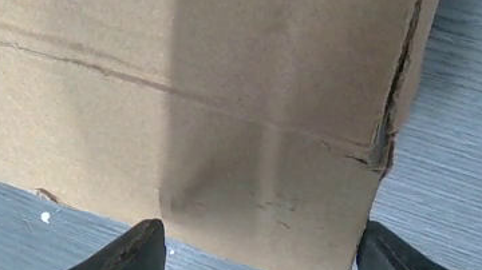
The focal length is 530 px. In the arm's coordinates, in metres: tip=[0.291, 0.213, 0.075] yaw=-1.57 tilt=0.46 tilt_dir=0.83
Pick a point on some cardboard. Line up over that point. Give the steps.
Cardboard: pixel (168, 27)
Going straight down, the gripper lands at: (255, 226)
Gap right in the picture ~ -0.022 m
Gap up in the picture ~ 0.056 m
Picture right, in the arm's axes = (cos(yaw), sin(yaw)) = (cos(-1.57), sin(-1.57)) = (0.001, -1.000)
Picture up, in the arm's axes = (-sin(yaw), cos(yaw)) = (1.000, 0.001)
Move = gap right * picture right + gap up * picture up = -0.022 * (0.001, -1.000) + 0.056 * (1.000, 0.001) = (0.056, 0.022) m
New position = tip + move = (0.291, 0.213) + (0.056, 0.022) = (0.347, 0.235) m
Length of the move = sqrt(0.056**2 + 0.022**2) = 0.060 m
Lined up before the move (within 0.02 m)? 0.060 >= 0.02, so no
